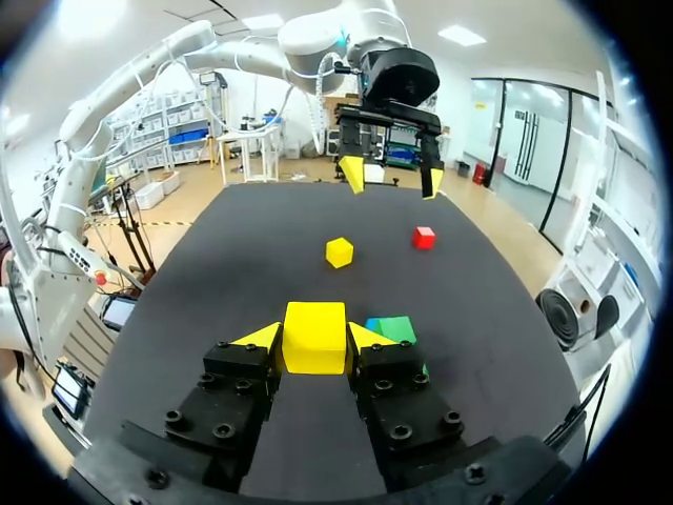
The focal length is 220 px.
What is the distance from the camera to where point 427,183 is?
23.7 centimetres

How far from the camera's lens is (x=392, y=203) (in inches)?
21.04

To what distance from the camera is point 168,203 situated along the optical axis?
233.3cm

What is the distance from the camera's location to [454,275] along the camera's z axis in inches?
12.81

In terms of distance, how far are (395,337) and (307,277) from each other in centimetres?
17.0

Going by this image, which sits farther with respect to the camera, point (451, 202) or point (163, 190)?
point (163, 190)

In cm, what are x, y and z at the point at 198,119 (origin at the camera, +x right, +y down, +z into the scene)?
(-236.8, -240.7, 327.5)

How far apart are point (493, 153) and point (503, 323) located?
4543mm

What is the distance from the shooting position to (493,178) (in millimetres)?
3249

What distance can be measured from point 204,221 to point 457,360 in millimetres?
514

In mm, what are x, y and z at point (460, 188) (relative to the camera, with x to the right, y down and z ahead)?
(2267, -924, 3068)

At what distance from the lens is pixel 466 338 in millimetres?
223

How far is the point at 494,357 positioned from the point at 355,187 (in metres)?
0.28

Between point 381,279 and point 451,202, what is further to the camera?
point 451,202

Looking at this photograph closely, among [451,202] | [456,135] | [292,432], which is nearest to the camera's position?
[292,432]

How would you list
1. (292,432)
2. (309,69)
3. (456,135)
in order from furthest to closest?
(456,135) > (309,69) > (292,432)

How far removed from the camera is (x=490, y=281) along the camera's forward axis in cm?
30.8

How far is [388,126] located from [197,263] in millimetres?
348

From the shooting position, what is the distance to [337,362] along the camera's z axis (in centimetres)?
9.5

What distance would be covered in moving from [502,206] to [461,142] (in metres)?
1.97

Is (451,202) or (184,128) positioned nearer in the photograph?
(451,202)

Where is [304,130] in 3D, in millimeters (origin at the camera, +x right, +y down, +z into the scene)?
(-327, -2122, 3750)

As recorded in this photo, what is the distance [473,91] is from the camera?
10.012 ft
